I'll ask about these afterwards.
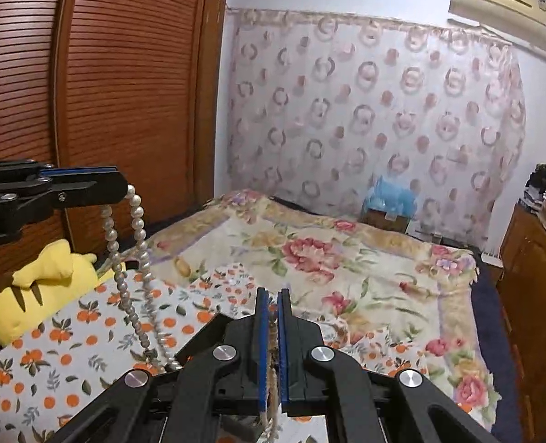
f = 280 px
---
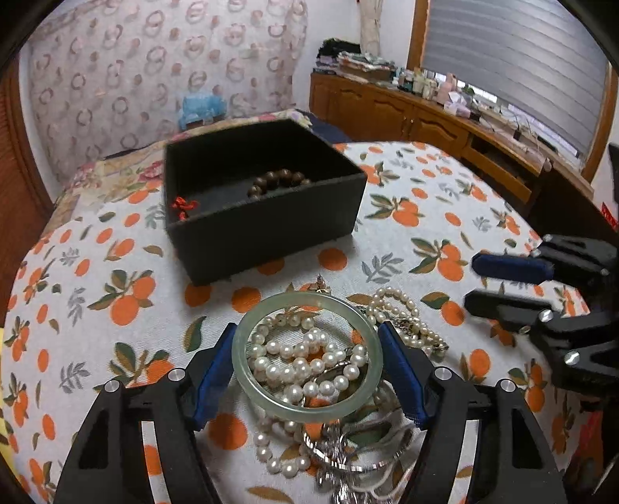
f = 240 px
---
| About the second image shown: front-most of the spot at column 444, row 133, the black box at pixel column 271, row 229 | The black box at pixel column 271, row 229. |
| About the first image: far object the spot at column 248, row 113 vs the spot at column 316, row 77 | The spot at column 248, row 113. |
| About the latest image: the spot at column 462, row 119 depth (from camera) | 0.97 meters. |
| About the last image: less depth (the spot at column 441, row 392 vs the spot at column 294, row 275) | The spot at column 441, row 392. |
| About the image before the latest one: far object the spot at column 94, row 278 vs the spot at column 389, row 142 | The spot at column 389, row 142. |
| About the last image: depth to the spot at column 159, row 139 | 1.52 meters. |
